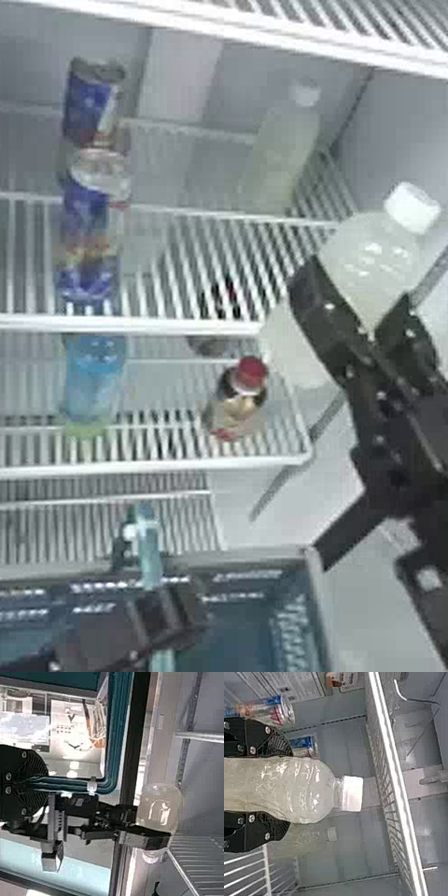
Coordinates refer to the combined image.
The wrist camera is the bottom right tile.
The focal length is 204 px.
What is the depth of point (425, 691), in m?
0.55
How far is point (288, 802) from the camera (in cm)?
14.6
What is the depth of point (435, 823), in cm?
58.1
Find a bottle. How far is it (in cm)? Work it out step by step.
Location: (300, 788)
Endpoints: (273, 815), (276, 756)
Span in pixels = sqrt((276 - 273)**2 + (815 - 756)**2) = 59 px
Physical span ~ 4.5 cm
Depth = focal length * physical span / span in pixels = 204 * 4.5 / 59 = 15.6 cm
